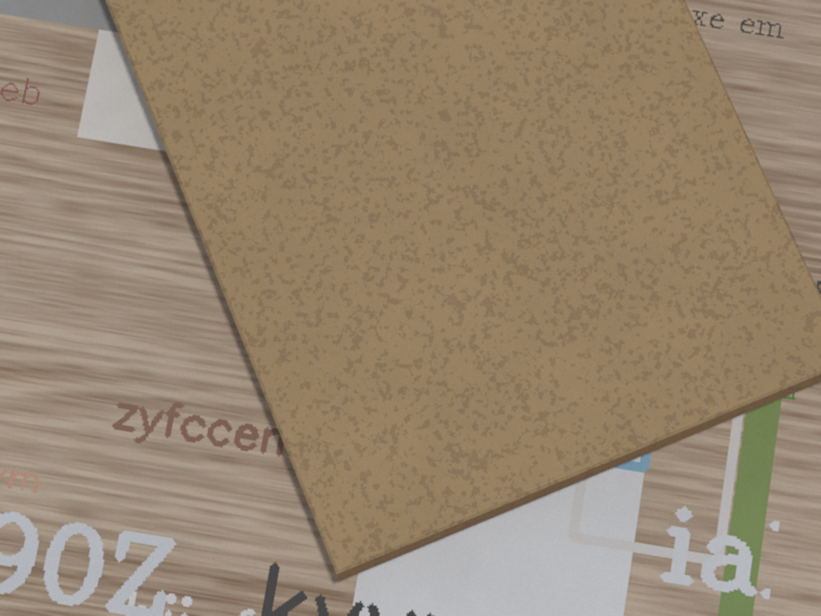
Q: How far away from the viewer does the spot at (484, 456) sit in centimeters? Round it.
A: 55 centimetres
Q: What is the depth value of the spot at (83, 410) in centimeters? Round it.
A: 58 centimetres
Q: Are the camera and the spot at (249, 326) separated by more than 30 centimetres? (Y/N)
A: Y
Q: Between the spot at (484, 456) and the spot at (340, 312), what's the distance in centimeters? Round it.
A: 5 centimetres
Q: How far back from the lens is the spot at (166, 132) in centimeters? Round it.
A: 56 centimetres
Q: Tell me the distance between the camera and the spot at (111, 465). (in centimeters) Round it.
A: 57 centimetres
